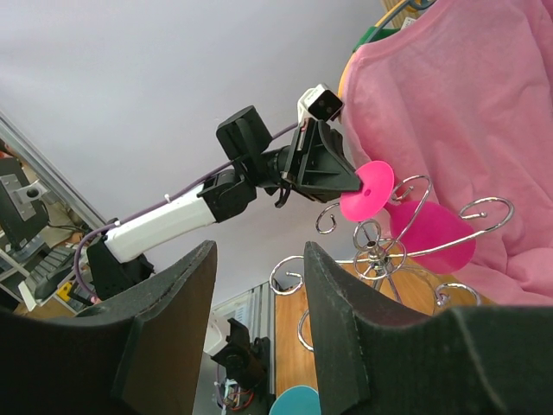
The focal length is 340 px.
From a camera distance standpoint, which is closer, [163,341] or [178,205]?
[163,341]

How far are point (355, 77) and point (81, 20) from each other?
582mm

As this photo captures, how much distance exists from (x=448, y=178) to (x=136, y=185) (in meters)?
0.706

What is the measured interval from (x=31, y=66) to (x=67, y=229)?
42.9cm

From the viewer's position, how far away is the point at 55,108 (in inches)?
30.04

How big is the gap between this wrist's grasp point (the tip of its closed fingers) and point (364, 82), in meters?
0.412

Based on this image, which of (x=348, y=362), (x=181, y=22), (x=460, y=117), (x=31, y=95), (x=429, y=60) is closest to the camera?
(x=348, y=362)

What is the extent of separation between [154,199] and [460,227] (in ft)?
2.334

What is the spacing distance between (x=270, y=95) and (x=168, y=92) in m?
0.228

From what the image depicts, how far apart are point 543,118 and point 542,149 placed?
52mm

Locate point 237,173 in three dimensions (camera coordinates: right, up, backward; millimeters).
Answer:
(-56, 49, -515)

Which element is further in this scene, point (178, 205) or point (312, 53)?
point (312, 53)

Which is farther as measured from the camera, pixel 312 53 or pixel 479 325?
pixel 312 53

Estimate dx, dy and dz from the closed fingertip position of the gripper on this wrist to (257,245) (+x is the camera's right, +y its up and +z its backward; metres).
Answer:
(-0.039, -0.094, -0.795)

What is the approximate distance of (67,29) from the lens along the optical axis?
0.689 meters

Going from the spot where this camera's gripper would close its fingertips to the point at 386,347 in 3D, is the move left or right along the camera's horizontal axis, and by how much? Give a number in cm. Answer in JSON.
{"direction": "right", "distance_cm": 2.2}

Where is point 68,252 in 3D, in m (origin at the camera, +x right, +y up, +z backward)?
(-0.581, -0.135, -0.943)

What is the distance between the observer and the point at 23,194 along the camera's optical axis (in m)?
0.821

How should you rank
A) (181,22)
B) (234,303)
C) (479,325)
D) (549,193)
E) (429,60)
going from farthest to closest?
1. (234,303)
2. (181,22)
3. (549,193)
4. (429,60)
5. (479,325)

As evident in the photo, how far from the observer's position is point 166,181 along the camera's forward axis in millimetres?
849

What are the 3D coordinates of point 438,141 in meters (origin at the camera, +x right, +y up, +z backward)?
(0.257, 0.100, -0.521)

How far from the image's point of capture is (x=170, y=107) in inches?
30.02

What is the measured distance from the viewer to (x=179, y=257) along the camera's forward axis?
0.957 meters

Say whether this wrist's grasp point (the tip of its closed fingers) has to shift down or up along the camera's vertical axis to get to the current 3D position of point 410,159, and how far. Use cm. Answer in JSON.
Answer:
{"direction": "up", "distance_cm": 8.9}

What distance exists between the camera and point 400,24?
20.14 inches

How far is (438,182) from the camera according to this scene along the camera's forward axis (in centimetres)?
54.5

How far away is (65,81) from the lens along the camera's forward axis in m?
0.736
